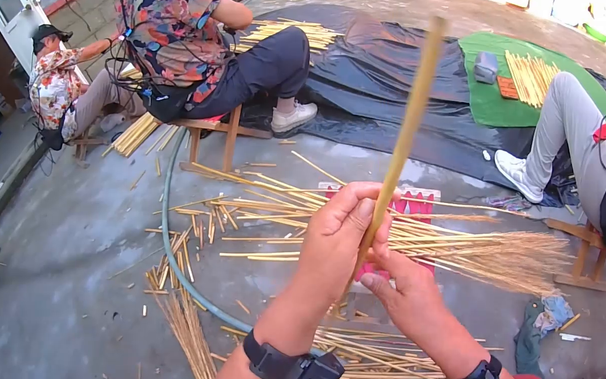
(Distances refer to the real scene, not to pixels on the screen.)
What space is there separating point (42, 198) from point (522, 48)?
9.689 feet

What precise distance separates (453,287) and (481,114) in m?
0.741

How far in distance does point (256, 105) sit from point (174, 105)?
0.666m

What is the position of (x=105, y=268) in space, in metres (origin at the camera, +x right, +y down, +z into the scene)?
(-0.785, 0.294, 1.019)

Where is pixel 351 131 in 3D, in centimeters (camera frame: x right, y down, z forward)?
(20.6, -24.7, 128.5)

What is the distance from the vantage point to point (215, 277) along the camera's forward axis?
3.091 feet

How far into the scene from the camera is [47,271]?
1087 mm

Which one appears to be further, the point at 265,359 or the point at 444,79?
the point at 444,79

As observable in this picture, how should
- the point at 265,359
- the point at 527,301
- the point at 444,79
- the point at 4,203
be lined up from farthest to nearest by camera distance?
the point at 4,203
the point at 444,79
the point at 527,301
the point at 265,359

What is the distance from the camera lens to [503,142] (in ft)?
3.548

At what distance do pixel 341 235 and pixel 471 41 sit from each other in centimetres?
161.1

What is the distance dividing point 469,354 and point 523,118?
1.117 meters

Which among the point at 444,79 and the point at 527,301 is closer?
the point at 527,301

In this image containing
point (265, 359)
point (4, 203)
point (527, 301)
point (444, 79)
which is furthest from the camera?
point (4, 203)

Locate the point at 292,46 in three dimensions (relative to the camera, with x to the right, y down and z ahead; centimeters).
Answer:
(-2.9, -50.6, 101.1)

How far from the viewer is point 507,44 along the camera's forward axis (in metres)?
1.292

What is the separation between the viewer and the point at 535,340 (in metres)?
0.615

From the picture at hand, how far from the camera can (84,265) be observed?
3.471ft

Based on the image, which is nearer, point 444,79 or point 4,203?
point 444,79

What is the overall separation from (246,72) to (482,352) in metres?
0.991

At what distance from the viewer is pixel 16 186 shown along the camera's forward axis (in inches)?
62.46

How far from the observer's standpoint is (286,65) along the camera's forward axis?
3.405ft

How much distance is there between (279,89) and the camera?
1126mm
